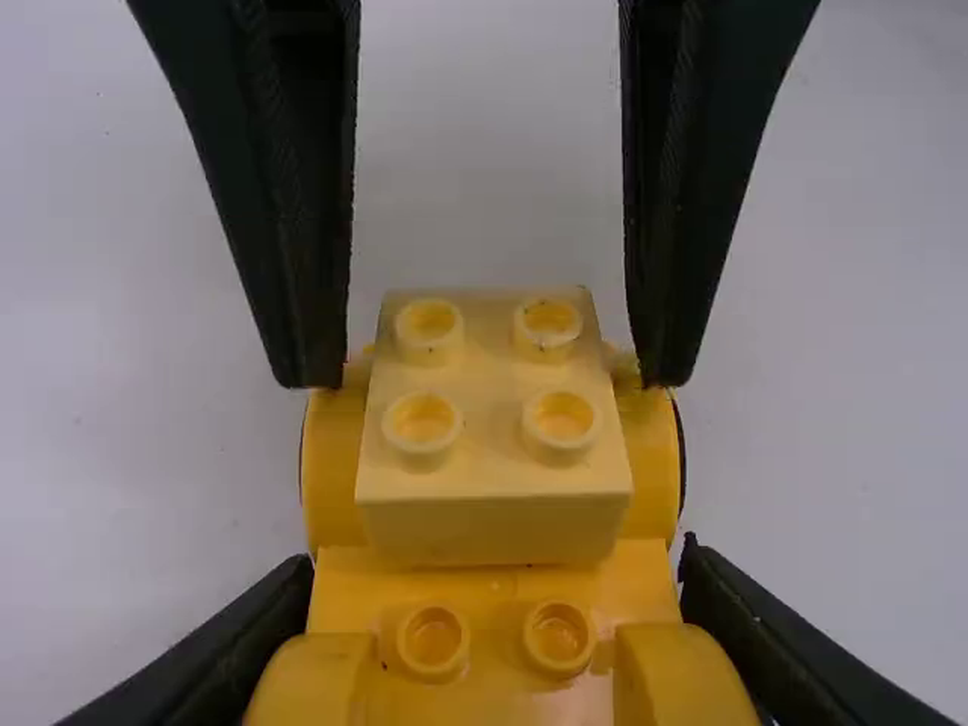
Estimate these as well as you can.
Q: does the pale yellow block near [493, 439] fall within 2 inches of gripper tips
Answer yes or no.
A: Yes
